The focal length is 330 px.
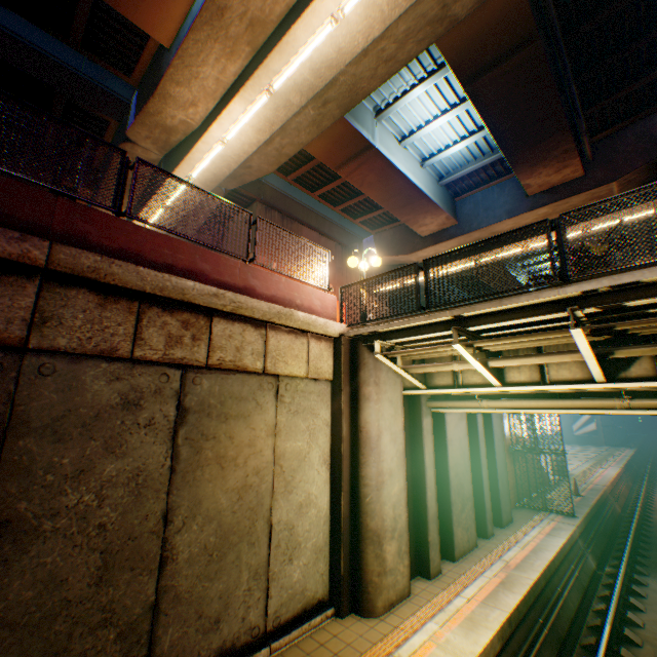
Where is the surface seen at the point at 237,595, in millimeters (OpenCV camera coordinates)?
(-1554, 4573, 5617)

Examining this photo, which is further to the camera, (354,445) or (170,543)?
(354,445)

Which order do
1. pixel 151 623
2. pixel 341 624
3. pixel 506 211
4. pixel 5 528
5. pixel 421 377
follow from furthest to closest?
pixel 506 211 > pixel 421 377 > pixel 341 624 > pixel 151 623 > pixel 5 528

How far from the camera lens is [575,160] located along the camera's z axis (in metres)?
13.1

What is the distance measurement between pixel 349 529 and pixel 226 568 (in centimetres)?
283

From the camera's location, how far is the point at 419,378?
8711 millimetres

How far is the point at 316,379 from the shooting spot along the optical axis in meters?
7.75

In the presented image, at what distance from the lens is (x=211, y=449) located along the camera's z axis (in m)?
5.70

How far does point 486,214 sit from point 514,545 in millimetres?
14122

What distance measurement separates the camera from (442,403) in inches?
361

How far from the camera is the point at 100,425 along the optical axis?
4.62 m

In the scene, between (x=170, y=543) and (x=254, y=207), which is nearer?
(x=170, y=543)

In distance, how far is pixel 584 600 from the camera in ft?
33.0

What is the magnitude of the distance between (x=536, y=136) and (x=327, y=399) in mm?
12226

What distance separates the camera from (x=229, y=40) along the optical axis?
322 inches

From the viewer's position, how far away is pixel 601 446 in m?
42.3

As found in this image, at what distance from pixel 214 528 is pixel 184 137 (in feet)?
39.7

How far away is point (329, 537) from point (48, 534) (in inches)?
202

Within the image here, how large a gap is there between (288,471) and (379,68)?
10376 mm

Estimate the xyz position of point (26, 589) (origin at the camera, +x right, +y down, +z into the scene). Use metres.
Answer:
(-3.55, 3.07, 3.86)

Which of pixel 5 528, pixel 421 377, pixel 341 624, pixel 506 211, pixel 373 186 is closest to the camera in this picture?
pixel 5 528

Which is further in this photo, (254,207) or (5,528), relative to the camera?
(254,207)

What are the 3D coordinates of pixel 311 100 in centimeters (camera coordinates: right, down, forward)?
(-47, -630, 906)
